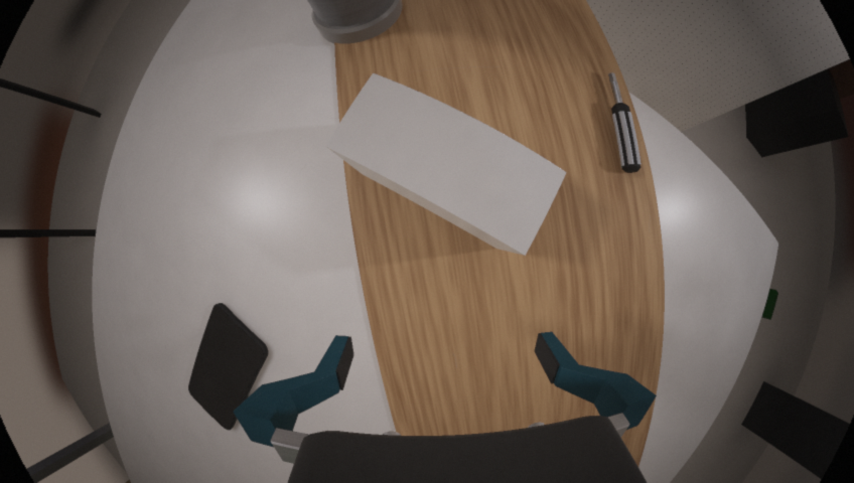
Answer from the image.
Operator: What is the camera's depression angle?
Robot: around 87°
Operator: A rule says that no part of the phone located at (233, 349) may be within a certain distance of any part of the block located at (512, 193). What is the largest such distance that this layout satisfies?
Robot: around 18.3 cm
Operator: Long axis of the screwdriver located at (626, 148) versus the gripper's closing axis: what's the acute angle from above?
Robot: around 87°
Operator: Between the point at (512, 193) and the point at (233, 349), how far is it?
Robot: around 28.6 cm
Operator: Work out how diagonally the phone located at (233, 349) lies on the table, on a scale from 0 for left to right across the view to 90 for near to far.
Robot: around 55°
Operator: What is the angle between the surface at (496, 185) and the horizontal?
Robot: around 0°
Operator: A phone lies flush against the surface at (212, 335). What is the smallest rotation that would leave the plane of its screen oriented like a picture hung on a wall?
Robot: around 90°
